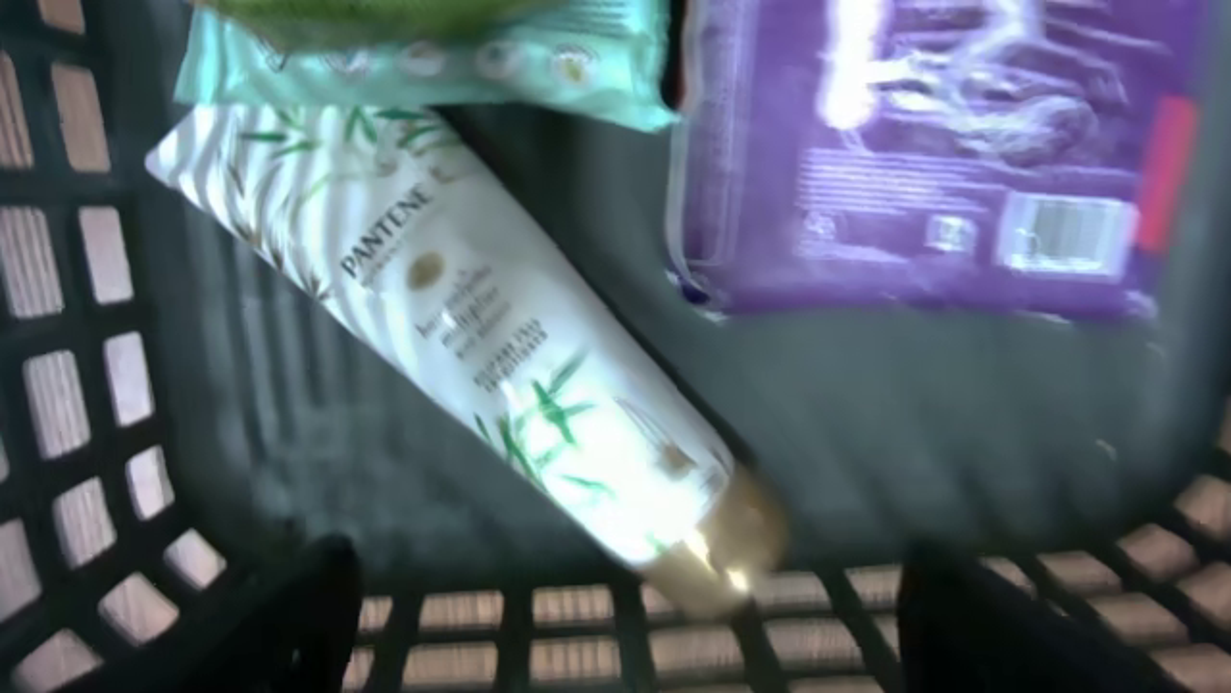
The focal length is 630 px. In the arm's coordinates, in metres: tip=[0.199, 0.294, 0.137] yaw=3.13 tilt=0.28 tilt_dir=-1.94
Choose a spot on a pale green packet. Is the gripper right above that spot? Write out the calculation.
Pale green packet: at (574, 60)
Spot straight below the gripper: (586, 413)
Offset right in the image ≈ -0.003 m
Offset up in the image ≈ 0.093 m
Image right, in the arm's axes = (cos(yaw), sin(yaw)) = (cos(3.13), sin(3.13)) = (-1.000, 0.012)
Image up, in the arm's axes = (-sin(yaw), cos(yaw)) = (-0.012, -1.000)
Move = offset right × image right + offset up × image up = -0.003 × (-1.000, 0.012) + 0.093 × (-0.012, -1.000) = (0.002, -0.093) m
Goal = tip + move = (0.199, 0.294) + (0.002, -0.093) = (0.201, 0.201) m
Distance to move = √(0.002² + (-0.093)²) = 0.093 m
Lined up (within 0.02 m)? 0.093 ≥ 0.02, so no
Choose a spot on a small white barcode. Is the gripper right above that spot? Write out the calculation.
Small white barcode: at (1066, 233)
Spot straight below the gripper: (586, 413)
Offset right in the image ≈ 0.119 m
Offset up in the image ≈ 0.051 m
Image right, in the arm's axes = (cos(yaw), sin(yaw)) = (cos(3.13), sin(3.13)) = (-1.000, 0.012)
Image up, in the arm's axes = (-sin(yaw), cos(yaw)) = (-0.012, -1.000)
Move = offset right × image right + offset up × image up = 0.119 × (-1.000, 0.012) + 0.051 × (-0.012, -1.000) = (-0.120, -0.050) m
Goal = tip + move = (0.199, 0.294) + (-0.120, -0.050) = (0.079, 0.244) m
Distance to move = √((-0.120)² + (-0.050)²) = 0.130 m
Lined up (within 0.02 m)? 0.130 ≥ 0.02, so no
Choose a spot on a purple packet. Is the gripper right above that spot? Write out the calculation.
Purple packet: at (929, 160)
Spot straight below the gripper: (586, 413)
Offset right in the image ≈ 0.085 m
Offset up in the image ≈ 0.068 m
Image right, in the arm's axes = (cos(yaw), sin(yaw)) = (cos(3.13), sin(3.13)) = (-1.000, 0.012)
Image up, in the arm's axes = (-sin(yaw), cos(yaw)) = (-0.012, -1.000)
Move = offset right × image right + offset up × image up = 0.085 × (-1.000, 0.012) + 0.068 × (-0.012, -1.000) = (-0.086, -0.067) m
Goal = tip + move = (0.199, 0.294) + (-0.086, -0.067) = (0.113, 0.227) m
Distance to move = √((-0.086)² + (-0.067)²) = 0.109 m
Lined up (within 0.02 m)? 0.109 ≥ 0.02, so no
